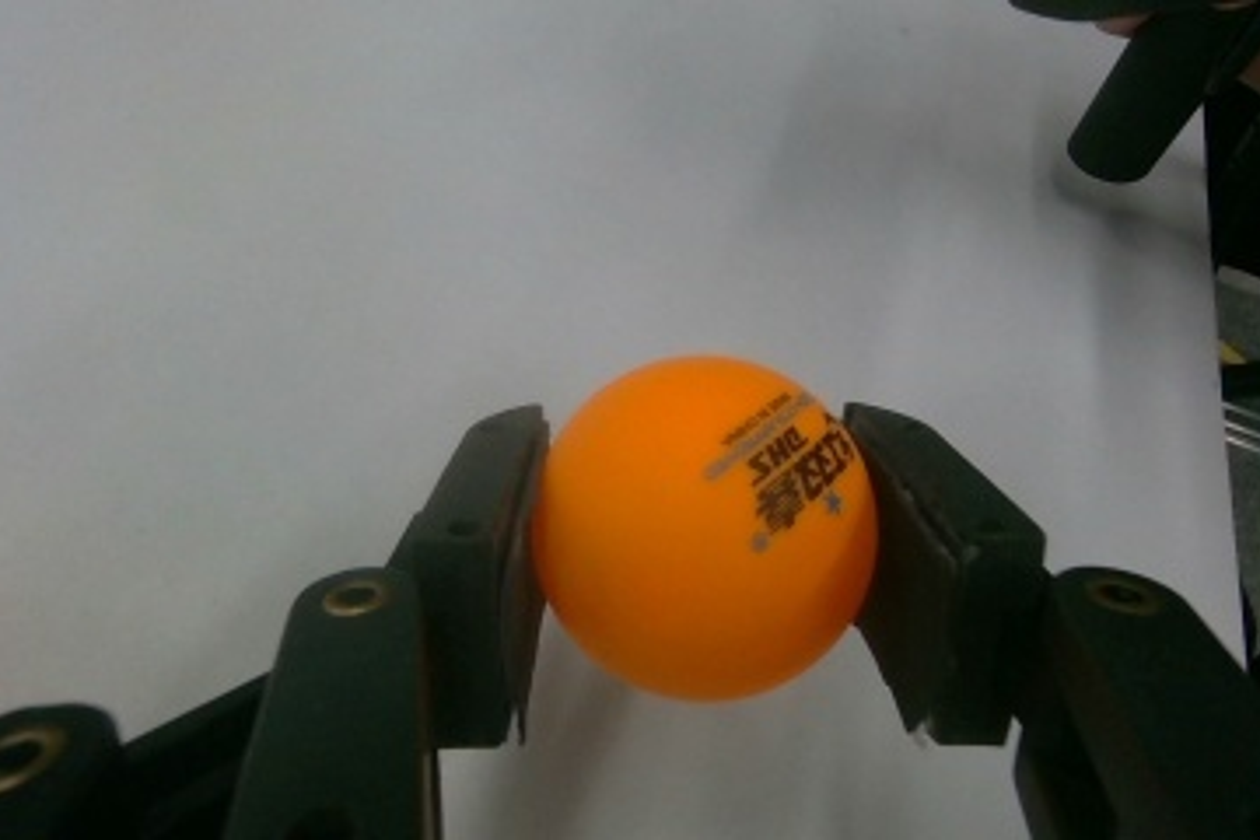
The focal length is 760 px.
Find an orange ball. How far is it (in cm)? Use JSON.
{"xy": [705, 523], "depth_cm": 6.4}
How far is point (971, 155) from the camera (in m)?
0.246
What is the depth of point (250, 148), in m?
0.192
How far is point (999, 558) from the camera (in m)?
0.066
